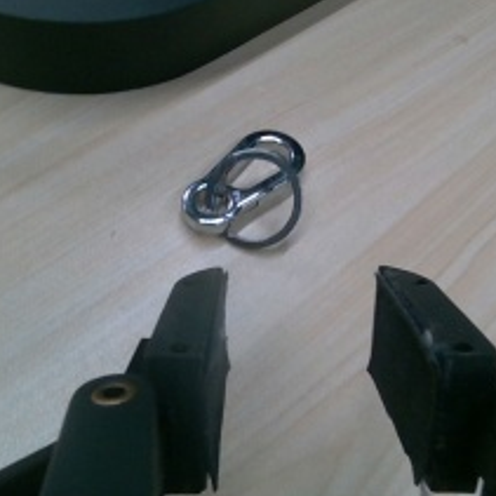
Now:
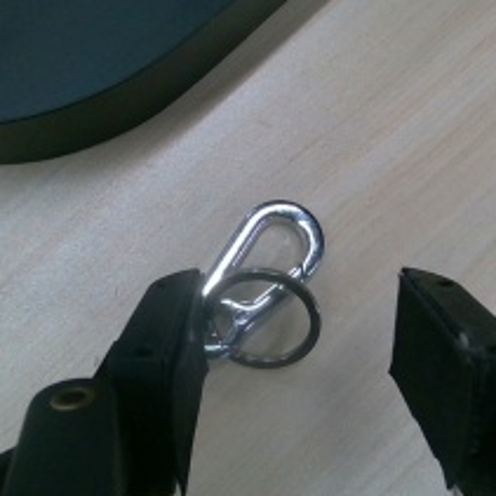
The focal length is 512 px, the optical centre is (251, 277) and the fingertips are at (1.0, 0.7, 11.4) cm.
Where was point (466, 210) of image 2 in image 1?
[416, 161]
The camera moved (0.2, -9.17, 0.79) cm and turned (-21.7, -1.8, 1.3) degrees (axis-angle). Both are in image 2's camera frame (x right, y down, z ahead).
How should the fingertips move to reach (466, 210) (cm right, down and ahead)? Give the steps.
In image 1: (416, 161)
Lens distortion: small
Without the rotation = (416, 161) rotated by (21.7, 1.8, -1.3) degrees = (461, -83)
Parallax in y = -83 − 210 = -293 px
Pixels from centre = -83 − 277 = -360 px
Depth = (focal length × move down − pixels from centre × move ahead) ÷ parallax = (512 × (-9.17) − (-360) × 0.79) ÷ (-293) = (-4695.04 − (-284.4)) ÷ (-293) = -4410.64 ÷ (-293) = 15.1 cm
Right of the camera = (x − centre x) × depth ÷ focal length = (466 − 251) × 15.1 ÷ 512 = 6.3 cm
Down from the camera = (y − centre y) × depth ÷ focal length = (210 − 277) × 15.1 ÷ 512 = -2.0 cm
From the fingertips = (right, down, depth) − fingertips = (6.3, -2.0, 15.1) − (1.0, 0.7, 11.4) = (5.3, -2.7, 3.7) cm
Is that point where the fingertips would close? no
